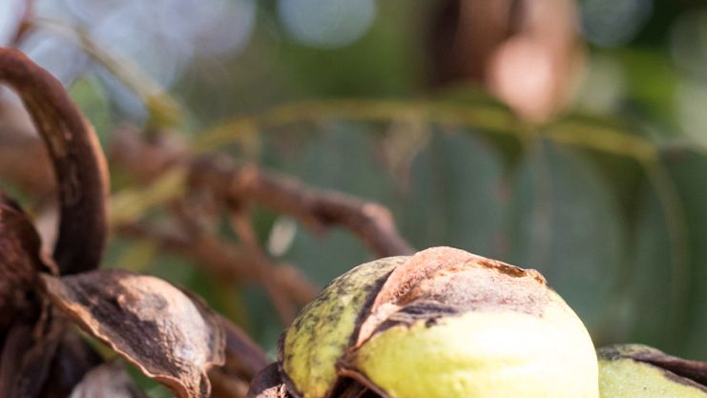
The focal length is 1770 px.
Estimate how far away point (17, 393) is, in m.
0.204
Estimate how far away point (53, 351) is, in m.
0.209
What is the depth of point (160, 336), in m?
0.193
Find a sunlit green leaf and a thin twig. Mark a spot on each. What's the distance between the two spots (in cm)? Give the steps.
Sunlit green leaf: at (569, 231), depth ≈ 31.6 cm
Thin twig: at (262, 189), depth ≈ 25.4 cm
Gap across the image ≈ 5.0 cm
Depth gap = 31.6 − 25.4 = 6.2 cm
Straight-line distance = √(gap across the image² + depth gap²) = √(5.0² + 6.2²) = 8.0 cm
